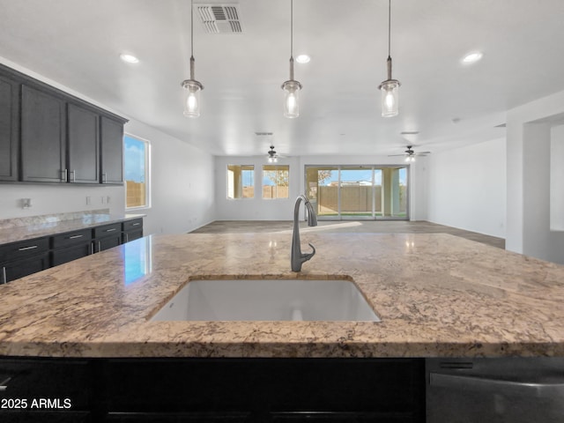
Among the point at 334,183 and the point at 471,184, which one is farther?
the point at 334,183

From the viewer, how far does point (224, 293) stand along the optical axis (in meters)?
1.11

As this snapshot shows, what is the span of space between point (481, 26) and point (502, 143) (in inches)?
236

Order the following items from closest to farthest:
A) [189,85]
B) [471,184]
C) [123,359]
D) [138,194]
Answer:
1. [123,359]
2. [189,85]
3. [138,194]
4. [471,184]

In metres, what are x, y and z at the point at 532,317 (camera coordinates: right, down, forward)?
(0.61, 0.26, 0.70)

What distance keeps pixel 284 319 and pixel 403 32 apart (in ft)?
8.33

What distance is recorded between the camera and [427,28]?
2.38m

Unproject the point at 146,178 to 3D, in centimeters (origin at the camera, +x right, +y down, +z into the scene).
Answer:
(-279, -68, 597)

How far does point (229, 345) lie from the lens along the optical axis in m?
0.59

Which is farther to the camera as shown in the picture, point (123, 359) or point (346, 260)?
point (346, 260)

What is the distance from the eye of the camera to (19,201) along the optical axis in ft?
10.5

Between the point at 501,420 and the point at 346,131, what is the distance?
6425 millimetres

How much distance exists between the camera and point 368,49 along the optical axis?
2744 millimetres

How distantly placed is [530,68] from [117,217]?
5545mm

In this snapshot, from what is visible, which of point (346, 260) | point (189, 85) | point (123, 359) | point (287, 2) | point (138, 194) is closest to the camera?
point (123, 359)

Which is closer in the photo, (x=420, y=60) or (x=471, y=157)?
(x=420, y=60)

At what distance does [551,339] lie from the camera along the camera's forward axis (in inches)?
23.5

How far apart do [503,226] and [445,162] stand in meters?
3.15

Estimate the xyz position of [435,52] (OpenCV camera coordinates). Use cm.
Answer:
(149, -154, 280)

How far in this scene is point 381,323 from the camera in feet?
2.20

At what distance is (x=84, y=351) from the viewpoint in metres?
0.58

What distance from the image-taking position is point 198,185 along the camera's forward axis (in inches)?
359

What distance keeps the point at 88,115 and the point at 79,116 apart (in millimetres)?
165
